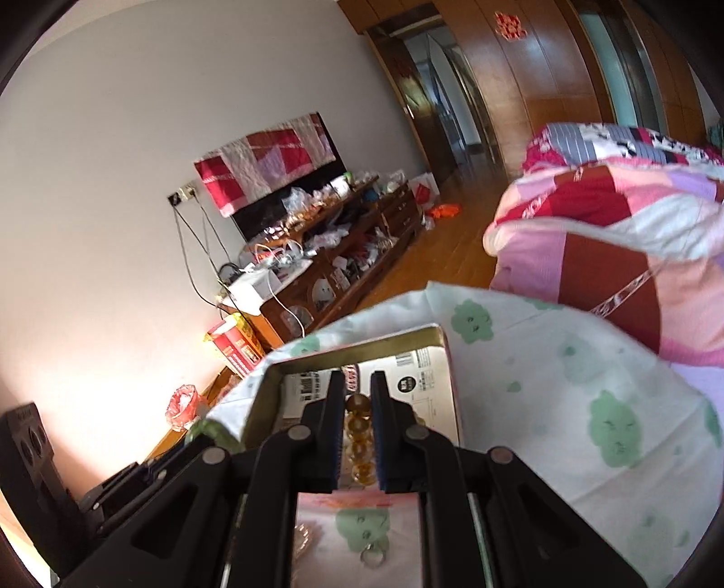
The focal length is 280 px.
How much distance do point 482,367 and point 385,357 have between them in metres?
0.099

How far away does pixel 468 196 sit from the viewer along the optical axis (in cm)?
228.7

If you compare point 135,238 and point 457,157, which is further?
point 457,157

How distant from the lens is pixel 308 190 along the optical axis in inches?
61.34

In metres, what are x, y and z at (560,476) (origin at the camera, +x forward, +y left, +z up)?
(0.124, -0.144, -0.117)

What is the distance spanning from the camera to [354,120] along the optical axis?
1.946 metres

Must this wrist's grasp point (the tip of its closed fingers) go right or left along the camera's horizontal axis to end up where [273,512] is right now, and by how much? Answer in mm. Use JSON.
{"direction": "left", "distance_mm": 18}

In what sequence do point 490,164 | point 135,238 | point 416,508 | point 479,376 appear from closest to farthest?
point 416,508 → point 479,376 → point 135,238 → point 490,164

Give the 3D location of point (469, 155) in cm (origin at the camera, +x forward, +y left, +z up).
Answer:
(350.0, -176.7, 234.5)

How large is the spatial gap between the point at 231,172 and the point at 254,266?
511mm

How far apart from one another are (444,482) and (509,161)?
3090mm

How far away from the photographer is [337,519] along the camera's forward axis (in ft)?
0.576

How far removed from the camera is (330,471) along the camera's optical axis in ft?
0.208

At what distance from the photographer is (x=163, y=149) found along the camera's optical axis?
1035 mm

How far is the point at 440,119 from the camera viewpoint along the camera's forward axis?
9.555 feet

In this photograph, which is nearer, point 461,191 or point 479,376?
point 479,376

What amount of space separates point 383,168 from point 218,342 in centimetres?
195.2

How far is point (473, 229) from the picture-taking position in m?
1.735

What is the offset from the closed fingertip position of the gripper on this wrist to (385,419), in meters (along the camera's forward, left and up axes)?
(-0.046, -0.009, 0.001)

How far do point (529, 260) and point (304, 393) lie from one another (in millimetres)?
397

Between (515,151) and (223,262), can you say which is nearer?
(223,262)

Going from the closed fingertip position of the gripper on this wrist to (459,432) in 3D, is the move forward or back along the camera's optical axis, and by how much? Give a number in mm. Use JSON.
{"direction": "forward", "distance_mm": 28}

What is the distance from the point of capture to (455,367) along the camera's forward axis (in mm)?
248

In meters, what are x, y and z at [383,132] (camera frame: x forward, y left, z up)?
(2.204, -0.285, 1.645)

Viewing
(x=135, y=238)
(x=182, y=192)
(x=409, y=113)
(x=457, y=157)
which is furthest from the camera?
(x=457, y=157)

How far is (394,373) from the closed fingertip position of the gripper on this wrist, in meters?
0.154

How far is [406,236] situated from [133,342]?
1810 mm
